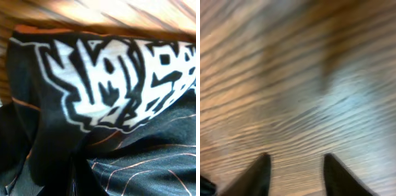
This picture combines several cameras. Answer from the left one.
Distance (the point at (116, 135), the point at (121, 83)) (centimetres) = 3
the point at (124, 123) rearward offset from the point at (91, 68) (centimetres) = 2
farther of the clothes at (117, 81) and the point at (117, 140) = point at (117, 140)
direct distance the clothes at (117, 81)–the point at (91, 68) (centimetres) = 1
the point at (137, 150) depth (from camera) (centimetres) = 10
the point at (121, 83) depth value (centimetres) = 7
